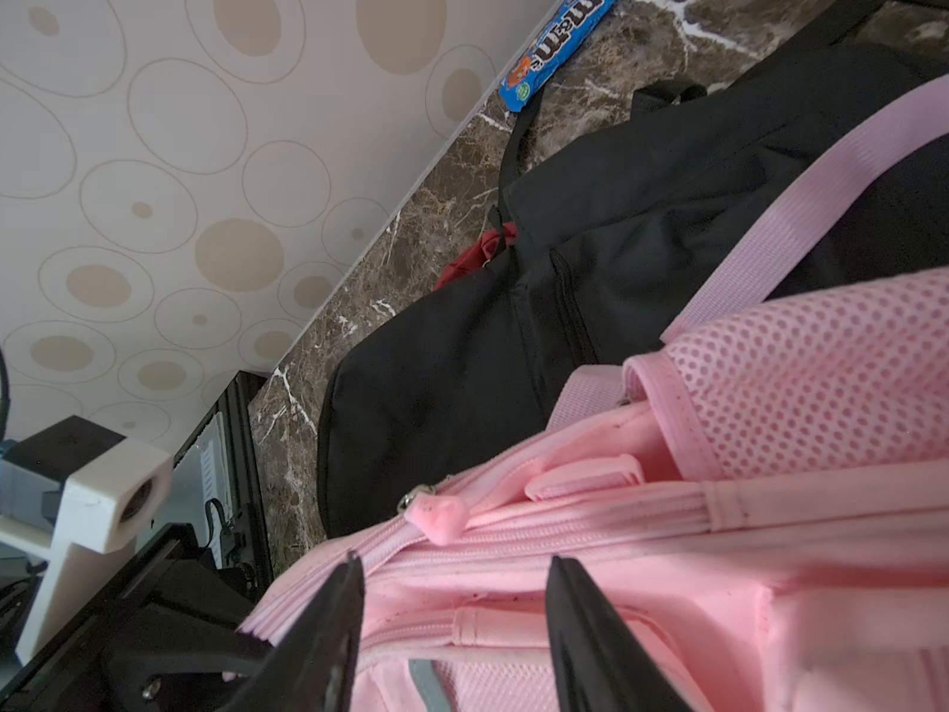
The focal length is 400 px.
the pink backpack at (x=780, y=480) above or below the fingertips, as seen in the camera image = Above.
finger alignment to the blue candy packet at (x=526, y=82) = Right: 7 cm, up: 14 cm.
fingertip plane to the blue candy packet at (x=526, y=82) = 42 cm.
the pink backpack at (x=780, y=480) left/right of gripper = Right.
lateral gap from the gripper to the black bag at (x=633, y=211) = Right: 11 cm.
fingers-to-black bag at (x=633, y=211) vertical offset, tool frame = Up: 5 cm.
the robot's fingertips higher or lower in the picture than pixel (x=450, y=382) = Lower.
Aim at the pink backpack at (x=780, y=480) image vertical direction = Up.
